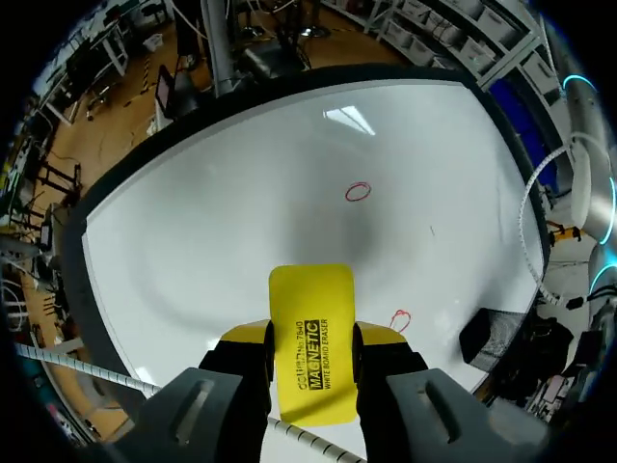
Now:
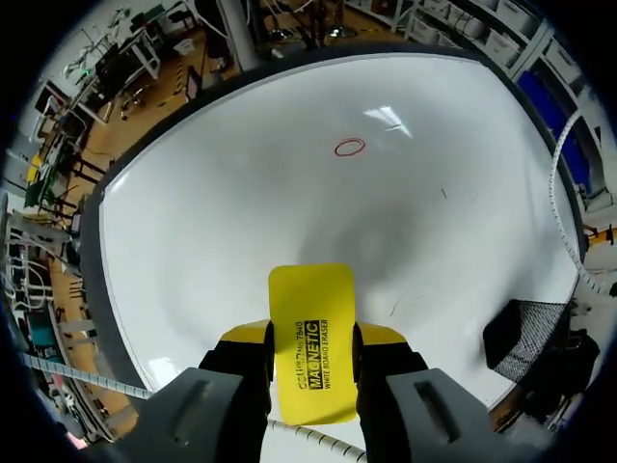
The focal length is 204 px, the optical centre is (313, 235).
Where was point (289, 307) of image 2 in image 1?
moved
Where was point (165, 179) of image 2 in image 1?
[163, 216]
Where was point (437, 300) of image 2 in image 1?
[421, 313]
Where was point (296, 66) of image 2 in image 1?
[294, 91]
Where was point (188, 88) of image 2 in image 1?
[158, 89]
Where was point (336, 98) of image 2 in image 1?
[338, 136]
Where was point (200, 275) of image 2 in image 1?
[221, 316]
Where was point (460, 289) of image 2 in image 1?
[438, 303]
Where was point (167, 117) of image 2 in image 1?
[152, 136]
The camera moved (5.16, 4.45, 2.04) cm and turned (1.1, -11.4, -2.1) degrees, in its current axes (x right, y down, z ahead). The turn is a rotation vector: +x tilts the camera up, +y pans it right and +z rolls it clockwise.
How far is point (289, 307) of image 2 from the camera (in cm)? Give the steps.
Match in image 1: it moved, so can't triangulate
Depth by eye ≈ 9.9 cm
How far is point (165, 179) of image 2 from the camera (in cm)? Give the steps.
Match in image 1: (163, 216)
Lens distortion: too large to triangulate
Depth by eye ≈ 19.3 cm
